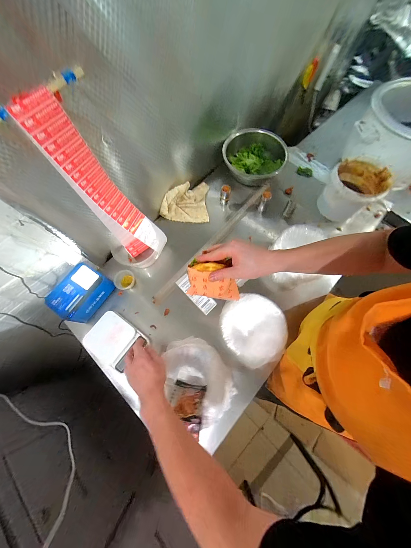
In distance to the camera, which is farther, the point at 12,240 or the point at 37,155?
the point at 12,240

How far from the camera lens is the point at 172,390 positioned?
520 millimetres

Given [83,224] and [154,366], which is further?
[83,224]

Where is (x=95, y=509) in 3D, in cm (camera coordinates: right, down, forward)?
(-28.1, 60.1, 47.8)

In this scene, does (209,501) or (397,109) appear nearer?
(209,501)

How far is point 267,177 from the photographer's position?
0.719 meters

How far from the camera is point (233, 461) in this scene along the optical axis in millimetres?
1045

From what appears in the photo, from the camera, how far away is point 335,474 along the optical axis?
0.986m

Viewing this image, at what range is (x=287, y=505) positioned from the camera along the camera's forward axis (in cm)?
94.8

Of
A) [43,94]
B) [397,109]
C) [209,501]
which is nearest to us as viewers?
[209,501]

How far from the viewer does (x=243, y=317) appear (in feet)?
1.865

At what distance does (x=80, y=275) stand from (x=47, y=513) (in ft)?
1.793

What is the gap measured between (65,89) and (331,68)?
3.024ft

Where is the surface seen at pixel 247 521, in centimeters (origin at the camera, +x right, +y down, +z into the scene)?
(5.4, 32.0, 24.3)

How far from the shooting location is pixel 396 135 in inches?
20.92

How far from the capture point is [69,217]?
50.3 cm

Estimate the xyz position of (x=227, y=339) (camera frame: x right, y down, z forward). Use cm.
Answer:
(6.2, 18.6, 53.4)

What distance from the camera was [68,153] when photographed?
0.393 meters

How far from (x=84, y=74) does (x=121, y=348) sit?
65.4 cm

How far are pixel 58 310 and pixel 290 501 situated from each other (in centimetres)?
141.3

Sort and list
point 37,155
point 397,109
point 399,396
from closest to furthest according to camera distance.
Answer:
point 399,396, point 37,155, point 397,109

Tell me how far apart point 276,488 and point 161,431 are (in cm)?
115.8

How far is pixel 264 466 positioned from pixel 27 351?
1.293 metres
